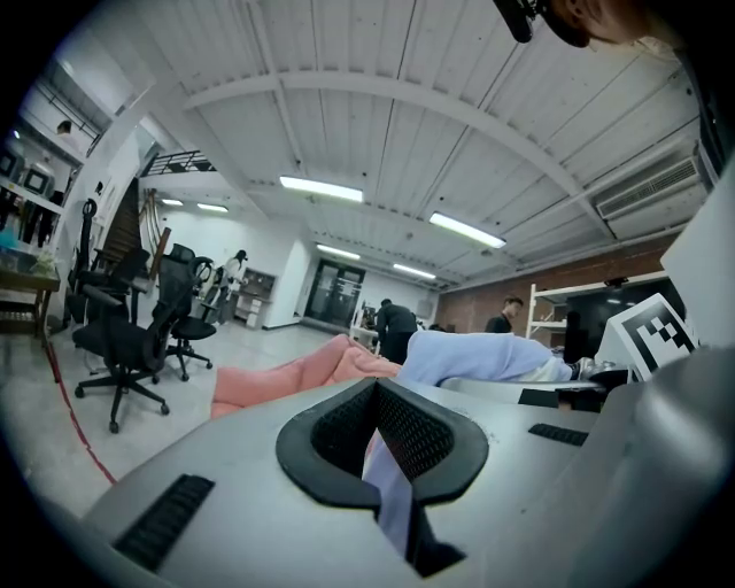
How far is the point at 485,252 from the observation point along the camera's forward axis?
2.669 metres

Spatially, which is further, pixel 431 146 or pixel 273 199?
pixel 273 199

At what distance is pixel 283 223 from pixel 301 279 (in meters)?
1.713

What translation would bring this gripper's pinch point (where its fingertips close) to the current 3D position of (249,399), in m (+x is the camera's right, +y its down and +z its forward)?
(-0.554, 0.417, 0.497)

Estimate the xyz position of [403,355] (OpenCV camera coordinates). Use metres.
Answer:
(0.346, 0.705, 1.891)

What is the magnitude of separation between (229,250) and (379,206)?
402.7 cm

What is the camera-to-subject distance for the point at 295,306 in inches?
198.06

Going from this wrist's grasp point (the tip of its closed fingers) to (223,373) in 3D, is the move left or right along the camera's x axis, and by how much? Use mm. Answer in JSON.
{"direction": "left", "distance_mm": 683}

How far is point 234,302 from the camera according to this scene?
3.569 metres

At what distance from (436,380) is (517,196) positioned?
2773mm

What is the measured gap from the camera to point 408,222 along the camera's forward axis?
2.973 metres

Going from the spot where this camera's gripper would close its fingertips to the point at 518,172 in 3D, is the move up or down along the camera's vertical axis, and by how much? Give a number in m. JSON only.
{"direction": "up", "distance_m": 1.421}

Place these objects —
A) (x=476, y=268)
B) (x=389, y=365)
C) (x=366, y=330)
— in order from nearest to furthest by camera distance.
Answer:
(x=389, y=365) → (x=366, y=330) → (x=476, y=268)

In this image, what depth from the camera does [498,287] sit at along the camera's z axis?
11.854 feet

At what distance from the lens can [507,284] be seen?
11.097ft

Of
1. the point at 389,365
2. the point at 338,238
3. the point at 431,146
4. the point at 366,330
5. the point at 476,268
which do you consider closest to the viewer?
the point at 389,365

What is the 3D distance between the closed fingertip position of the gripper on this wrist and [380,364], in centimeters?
69.4

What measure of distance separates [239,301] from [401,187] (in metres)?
4.219

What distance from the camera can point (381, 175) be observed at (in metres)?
2.159

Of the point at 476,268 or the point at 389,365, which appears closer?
the point at 389,365

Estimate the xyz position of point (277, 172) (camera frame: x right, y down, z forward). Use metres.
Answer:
(-1.661, -2.096, 2.450)

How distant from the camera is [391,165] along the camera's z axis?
6.412 ft

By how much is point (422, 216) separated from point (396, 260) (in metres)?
2.087

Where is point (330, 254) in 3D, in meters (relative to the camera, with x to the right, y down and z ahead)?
(-1.264, -1.150, 4.991)

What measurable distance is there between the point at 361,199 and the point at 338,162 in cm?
64.8

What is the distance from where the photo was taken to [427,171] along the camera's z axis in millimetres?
1891

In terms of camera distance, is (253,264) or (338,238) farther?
(338,238)
